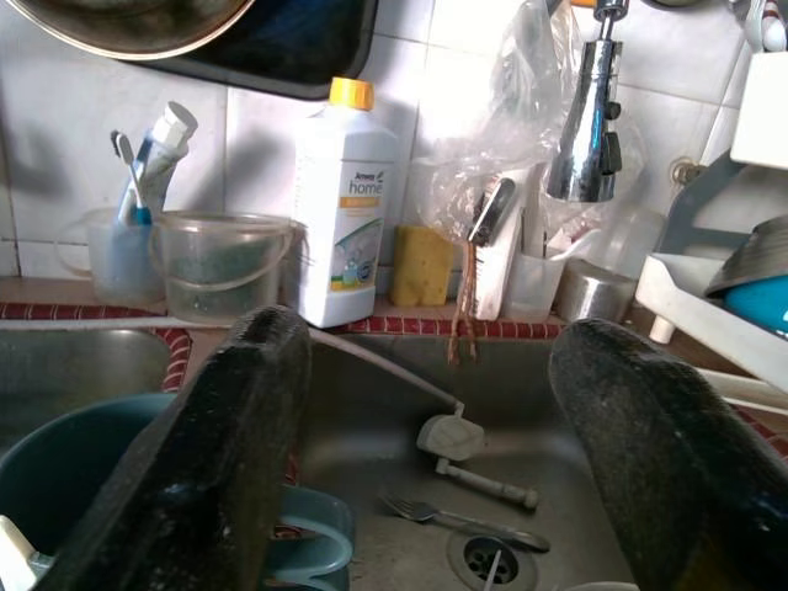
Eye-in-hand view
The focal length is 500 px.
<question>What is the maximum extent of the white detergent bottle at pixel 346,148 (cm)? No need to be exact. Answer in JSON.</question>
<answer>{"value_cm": 23}</answer>
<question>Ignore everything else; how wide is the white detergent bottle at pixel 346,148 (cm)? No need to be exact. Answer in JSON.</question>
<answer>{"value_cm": 9}</answer>
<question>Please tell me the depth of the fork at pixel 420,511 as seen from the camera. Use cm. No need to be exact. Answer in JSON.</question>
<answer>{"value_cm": 50}</answer>
